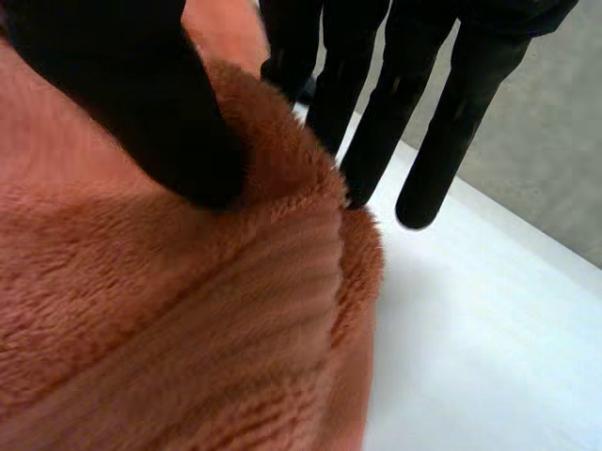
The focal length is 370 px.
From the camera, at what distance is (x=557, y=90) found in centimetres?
44.8

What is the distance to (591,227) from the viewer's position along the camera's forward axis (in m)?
0.433

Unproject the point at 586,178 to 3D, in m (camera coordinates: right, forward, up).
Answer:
(0.342, 0.434, 0.051)

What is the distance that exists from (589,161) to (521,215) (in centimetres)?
9.5

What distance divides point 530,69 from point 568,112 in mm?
74

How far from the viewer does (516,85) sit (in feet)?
1.576

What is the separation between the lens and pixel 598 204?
16.84 inches

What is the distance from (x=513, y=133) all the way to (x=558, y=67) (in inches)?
3.48

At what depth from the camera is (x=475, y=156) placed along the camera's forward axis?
0.521 m

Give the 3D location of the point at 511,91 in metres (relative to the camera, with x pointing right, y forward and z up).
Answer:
(0.282, 0.485, 0.173)

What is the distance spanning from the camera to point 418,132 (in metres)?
0.578

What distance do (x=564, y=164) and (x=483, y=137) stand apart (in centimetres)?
10.4

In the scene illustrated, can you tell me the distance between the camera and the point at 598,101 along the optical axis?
422mm

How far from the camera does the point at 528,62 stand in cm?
46.9

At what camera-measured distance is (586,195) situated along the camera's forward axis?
435 mm

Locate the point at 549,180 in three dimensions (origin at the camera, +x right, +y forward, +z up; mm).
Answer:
(315, 459, 52)
